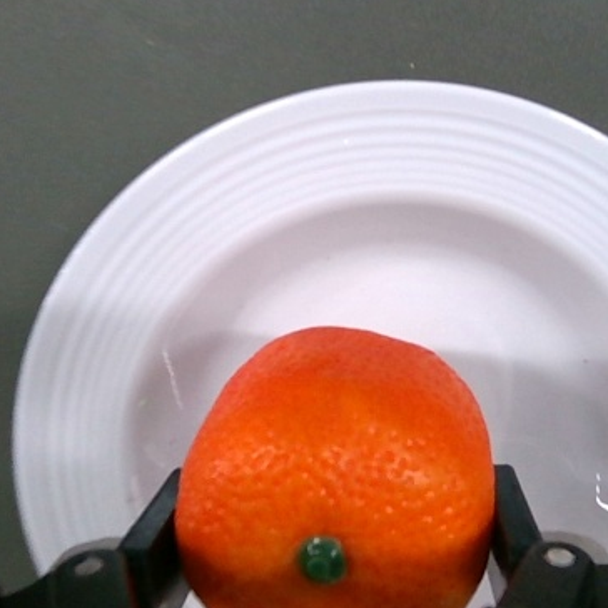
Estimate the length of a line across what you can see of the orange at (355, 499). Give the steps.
Real size ≈ 6.2 cm
Endpoints: (179, 499), (493, 499)
Size in the image = 493 - 179 = 314 px
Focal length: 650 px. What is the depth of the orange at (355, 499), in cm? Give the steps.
Distance = focal length × real size / size in the image = 650 × 6.2 / 314 = 12.8 cm
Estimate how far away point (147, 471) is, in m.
0.202
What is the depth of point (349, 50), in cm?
20.3
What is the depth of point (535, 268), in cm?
19.5
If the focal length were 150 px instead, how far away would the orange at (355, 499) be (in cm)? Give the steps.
Distance = focal length × real size / size in the image = 150 × 6.2 / 314 = 3.0 cm
